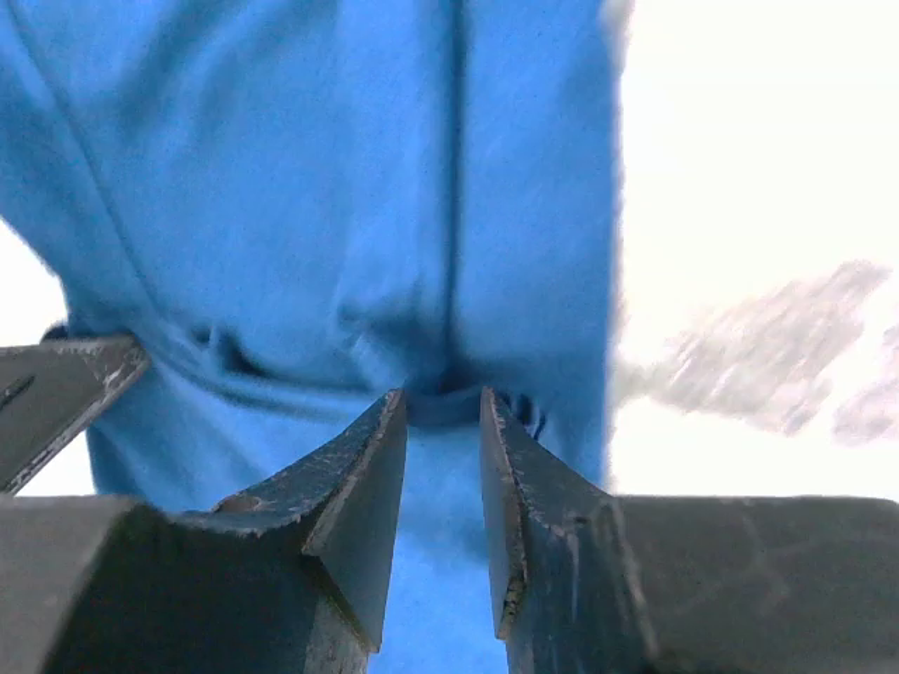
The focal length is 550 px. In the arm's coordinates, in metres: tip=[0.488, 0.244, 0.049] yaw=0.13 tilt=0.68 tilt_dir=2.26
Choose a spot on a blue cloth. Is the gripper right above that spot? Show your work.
Blue cloth: pixel (332, 202)
Spot straight below the gripper: (460, 385)
Offset right in the image ≈ -0.044 m
Offset up in the image ≈ 0.050 m
Image right, in the arm's axes = (cos(yaw), sin(yaw)) = (cos(0.13), sin(0.13)) = (0.992, 0.130)
Image up, in the arm's axes = (-sin(yaw), cos(yaw)) = (-0.130, 0.992)
Move = offset right · image right + offset up · image up = -0.044 · (0.992, 0.130) + 0.050 · (-0.130, 0.992) = (-0.050, 0.044) m
Target = tip + move = (0.488, 0.244) + (-0.050, 0.044) = (0.438, 0.288) m
Distance to move = √((-0.050)² + 0.044²) = 0.067 m
Lined up (within 0.02 m)? 0.067 ≥ 0.02, so no
